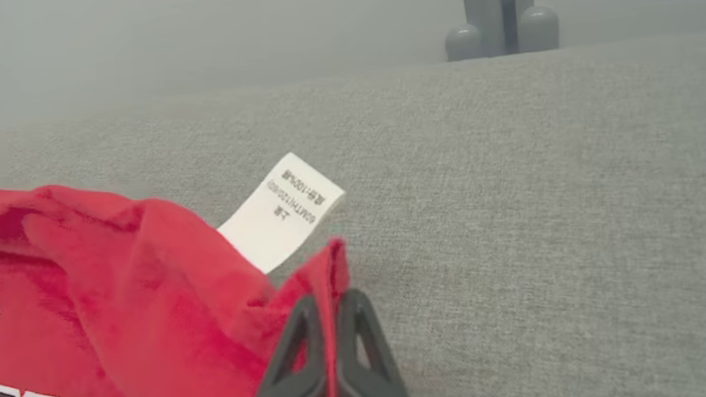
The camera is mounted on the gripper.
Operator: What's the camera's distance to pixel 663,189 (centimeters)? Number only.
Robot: 17.1
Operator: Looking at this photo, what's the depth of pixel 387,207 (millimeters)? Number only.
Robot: 200
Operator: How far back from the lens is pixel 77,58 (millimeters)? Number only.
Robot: 735
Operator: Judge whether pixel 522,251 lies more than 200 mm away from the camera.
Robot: No.
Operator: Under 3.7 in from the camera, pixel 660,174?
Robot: No.
